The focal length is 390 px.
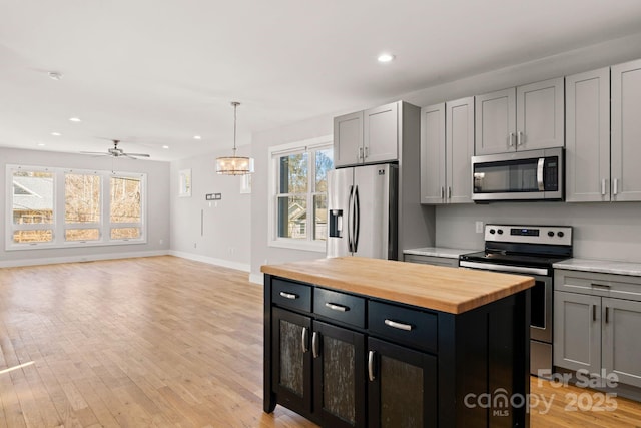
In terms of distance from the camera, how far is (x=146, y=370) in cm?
315

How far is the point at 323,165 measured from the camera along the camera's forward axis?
5895 millimetres

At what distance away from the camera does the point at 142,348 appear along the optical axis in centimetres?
365

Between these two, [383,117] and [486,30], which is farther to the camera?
[383,117]

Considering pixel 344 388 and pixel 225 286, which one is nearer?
pixel 344 388

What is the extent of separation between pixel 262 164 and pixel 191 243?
4368 mm

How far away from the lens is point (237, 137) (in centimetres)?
759

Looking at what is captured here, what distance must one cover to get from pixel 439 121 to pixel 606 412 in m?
2.74

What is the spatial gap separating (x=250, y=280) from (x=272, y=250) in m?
0.88

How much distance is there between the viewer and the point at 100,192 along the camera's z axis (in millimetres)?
9984

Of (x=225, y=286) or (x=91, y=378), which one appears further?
(x=225, y=286)

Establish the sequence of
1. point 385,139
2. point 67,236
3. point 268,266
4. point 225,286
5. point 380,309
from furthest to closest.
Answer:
point 67,236 → point 225,286 → point 385,139 → point 268,266 → point 380,309

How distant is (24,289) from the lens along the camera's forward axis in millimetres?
6297

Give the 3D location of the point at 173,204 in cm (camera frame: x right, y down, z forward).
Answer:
(-407, -25, 1089)

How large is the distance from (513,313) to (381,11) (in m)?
2.14

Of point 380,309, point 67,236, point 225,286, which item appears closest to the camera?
point 380,309

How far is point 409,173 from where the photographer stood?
13.3 ft

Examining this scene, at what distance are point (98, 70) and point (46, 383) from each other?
2.86m

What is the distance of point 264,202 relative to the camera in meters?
6.71

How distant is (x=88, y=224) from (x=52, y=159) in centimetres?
170

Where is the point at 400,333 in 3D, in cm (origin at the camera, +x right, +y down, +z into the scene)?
(36, 54, 179)

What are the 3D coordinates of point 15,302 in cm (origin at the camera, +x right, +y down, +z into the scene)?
(-423, 122, 545)

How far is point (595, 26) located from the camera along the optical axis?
115 inches
